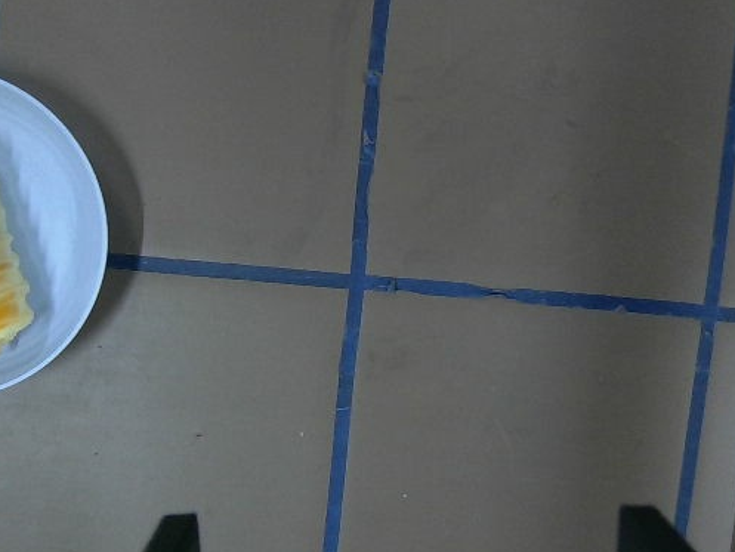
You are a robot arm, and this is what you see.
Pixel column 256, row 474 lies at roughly 456 mm from the camera.
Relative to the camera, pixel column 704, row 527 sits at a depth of 479 mm.
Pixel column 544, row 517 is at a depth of 471 mm.
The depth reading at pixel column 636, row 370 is 466 mm.
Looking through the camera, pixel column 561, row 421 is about 466 mm away.
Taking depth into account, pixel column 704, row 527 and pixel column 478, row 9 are 382 mm apart.
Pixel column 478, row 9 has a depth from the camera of 441 mm.
